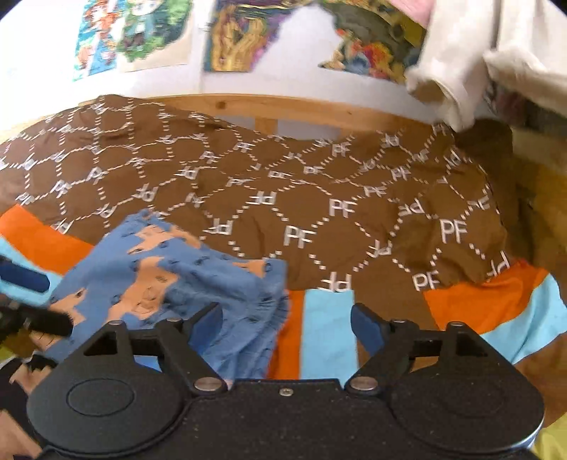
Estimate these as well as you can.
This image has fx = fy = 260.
Please give distance of point column 444, row 115 from point column 303, row 279. In millimetres, please.
=> 353
Please give distance of point column 428, row 211 from point column 279, row 219. In millimetres, please.
=> 181
Please give distance of point column 267, row 359 from point column 312, row 297. In millimetres, please.
=> 91
Tell me the distance from the camera to point column 444, row 115. In millimetres, please.
=> 343
What depth does the camera see point column 303, row 279 at? In millimetres, please.
=> 273
Is point column 267, row 359 more than 300 mm from where the picture was taken? Write 1 for yes and 0 for no.
=> 0
hey which is further back, point column 329, row 362 or point column 428, row 211
=> point column 428, row 211
